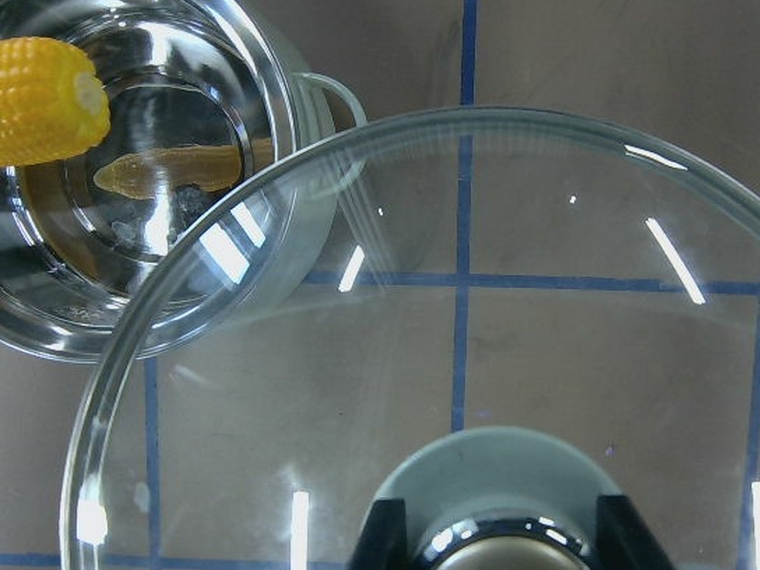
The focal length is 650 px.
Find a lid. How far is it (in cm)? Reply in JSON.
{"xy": [556, 275], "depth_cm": 48.5}
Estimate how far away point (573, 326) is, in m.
0.492
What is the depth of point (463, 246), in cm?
48.0
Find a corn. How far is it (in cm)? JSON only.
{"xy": [53, 104], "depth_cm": 30.6}
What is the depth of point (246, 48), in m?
0.355
